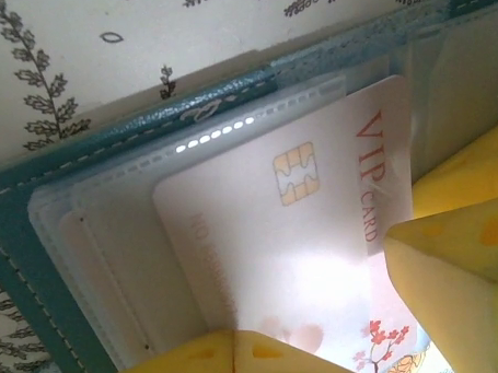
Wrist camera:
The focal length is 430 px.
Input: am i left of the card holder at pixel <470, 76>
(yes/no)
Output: yes
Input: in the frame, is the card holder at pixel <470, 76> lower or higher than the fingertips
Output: In the frame, the card holder at pixel <470, 76> appears higher than the fingertips.
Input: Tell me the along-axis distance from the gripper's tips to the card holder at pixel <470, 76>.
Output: 0.030 m from the fingertips.
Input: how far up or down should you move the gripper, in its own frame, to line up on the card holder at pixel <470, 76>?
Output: It's 0.054 m up.
